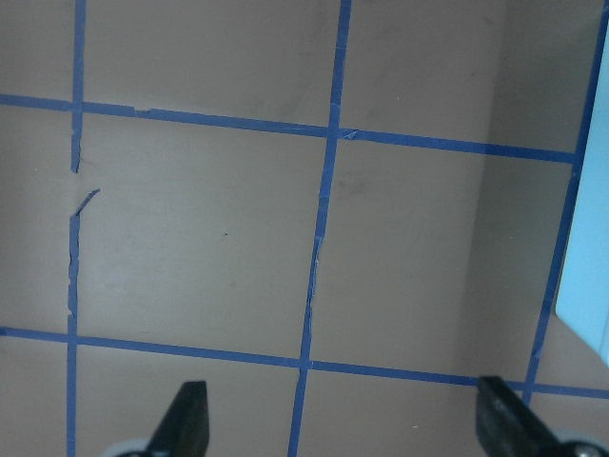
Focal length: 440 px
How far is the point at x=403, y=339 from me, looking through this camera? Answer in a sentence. Seen from the camera, the point at x=403, y=339 lies at a depth of 45.8 centimeters.
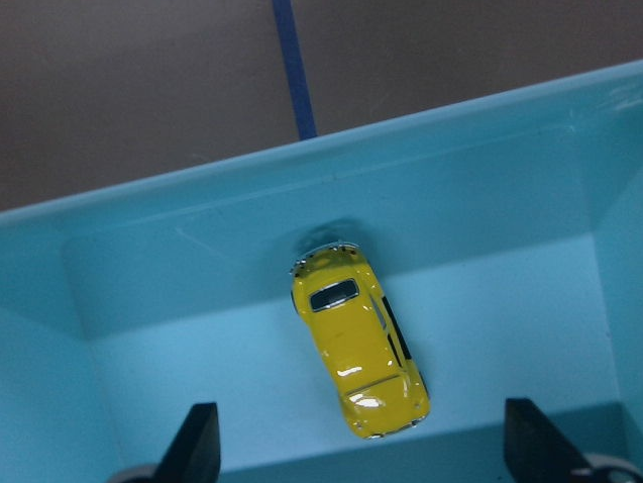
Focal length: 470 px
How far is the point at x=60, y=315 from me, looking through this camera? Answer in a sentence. Seen from the camera, the point at x=60, y=315 lies at a depth of 26.1 centimeters.
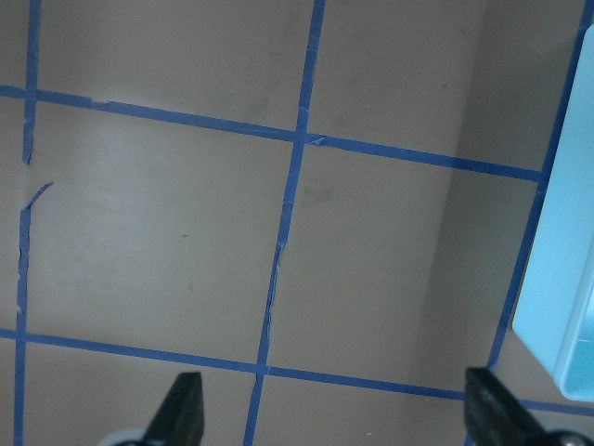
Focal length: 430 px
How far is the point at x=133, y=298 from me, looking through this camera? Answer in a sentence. Seen from the camera, the point at x=133, y=298 lies at a depth of 43.0 centimeters.
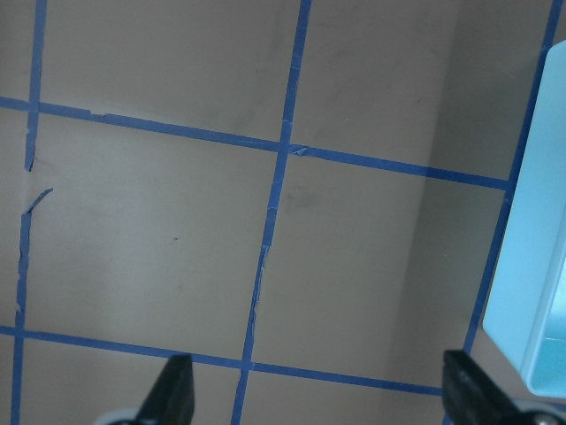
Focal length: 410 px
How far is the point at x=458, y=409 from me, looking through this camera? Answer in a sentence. Seen from the camera, the point at x=458, y=409 lies at a depth of 13.1 centimeters.
